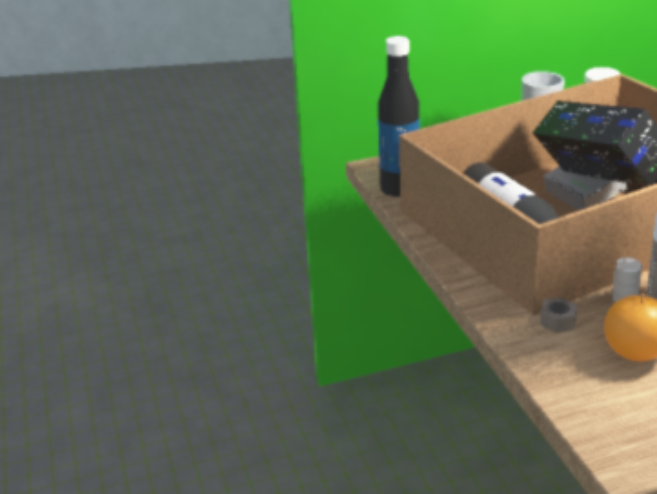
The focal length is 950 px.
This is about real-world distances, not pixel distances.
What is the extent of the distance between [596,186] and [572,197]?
3.6 centimetres

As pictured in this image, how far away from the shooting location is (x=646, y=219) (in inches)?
45.25

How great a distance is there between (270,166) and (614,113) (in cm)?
177.6

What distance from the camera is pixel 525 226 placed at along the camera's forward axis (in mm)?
1088

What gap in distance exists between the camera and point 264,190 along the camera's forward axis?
2774 mm

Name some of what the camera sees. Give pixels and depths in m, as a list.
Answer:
- bottle [395, 113]: 1.324 m
- nut [557, 314]: 1.093 m

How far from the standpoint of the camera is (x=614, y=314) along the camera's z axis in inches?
40.50

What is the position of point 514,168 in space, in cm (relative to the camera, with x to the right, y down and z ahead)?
(28.0, -11.8, 141.8)

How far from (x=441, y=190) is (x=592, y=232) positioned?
213 millimetres

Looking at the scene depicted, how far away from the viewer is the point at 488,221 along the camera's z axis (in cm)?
115.5

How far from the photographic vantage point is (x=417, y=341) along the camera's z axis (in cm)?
203.6

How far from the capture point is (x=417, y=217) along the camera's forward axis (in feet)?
4.32

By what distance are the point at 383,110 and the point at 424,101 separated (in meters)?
0.44

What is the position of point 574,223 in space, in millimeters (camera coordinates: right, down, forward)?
(284, -28, 1089)

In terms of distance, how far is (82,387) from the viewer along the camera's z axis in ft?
6.73
